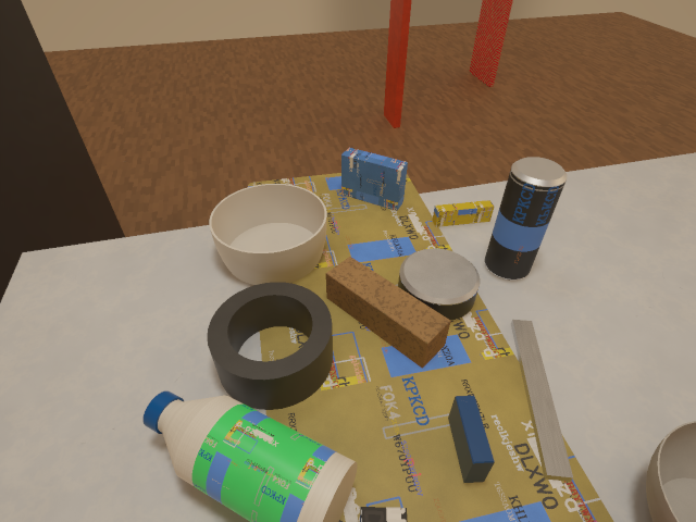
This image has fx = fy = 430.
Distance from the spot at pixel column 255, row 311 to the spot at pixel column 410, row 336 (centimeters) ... 15.2 cm
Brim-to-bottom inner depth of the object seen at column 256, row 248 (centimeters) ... 5.4 cm
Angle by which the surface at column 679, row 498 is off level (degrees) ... 0 degrees
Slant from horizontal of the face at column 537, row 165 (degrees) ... 0 degrees
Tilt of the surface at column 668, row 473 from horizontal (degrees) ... 53 degrees
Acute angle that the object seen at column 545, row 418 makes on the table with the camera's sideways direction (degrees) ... 84 degrees
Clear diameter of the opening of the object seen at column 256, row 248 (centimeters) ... 12.8 cm
